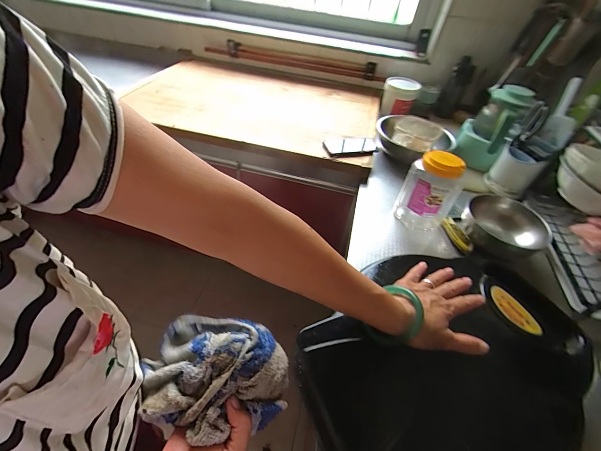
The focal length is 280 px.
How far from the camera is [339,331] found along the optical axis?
1.176 feet

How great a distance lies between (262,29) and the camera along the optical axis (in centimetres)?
116.3

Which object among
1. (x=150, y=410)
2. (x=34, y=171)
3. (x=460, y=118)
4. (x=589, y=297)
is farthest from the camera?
(x=460, y=118)

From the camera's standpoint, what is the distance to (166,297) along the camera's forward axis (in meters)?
1.309

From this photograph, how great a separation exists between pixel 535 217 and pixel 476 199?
12.2 centimetres

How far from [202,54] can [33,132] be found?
1417 millimetres

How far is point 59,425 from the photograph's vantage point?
0.195 metres

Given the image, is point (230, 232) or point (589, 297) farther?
point (589, 297)

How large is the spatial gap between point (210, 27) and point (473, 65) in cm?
104.6

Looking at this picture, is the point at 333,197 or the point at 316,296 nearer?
the point at 316,296

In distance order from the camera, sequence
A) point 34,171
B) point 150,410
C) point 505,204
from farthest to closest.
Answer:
point 505,204 > point 150,410 > point 34,171

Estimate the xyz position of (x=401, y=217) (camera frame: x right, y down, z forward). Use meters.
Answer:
(0.259, -0.021, 0.705)

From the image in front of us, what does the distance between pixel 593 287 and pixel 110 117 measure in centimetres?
75.6

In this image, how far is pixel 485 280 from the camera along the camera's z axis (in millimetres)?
450

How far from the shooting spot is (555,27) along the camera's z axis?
30.31 inches

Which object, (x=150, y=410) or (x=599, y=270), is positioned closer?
(x=150, y=410)

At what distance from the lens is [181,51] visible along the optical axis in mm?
1358

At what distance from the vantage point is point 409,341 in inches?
12.83

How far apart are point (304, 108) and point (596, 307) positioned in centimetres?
102.2

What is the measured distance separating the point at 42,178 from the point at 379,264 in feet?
1.366

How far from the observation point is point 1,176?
148mm

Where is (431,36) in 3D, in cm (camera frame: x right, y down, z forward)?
(49.2, -71.3, 104.0)

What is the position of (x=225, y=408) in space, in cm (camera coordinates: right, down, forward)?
(-8.0, 19.5, 29.4)
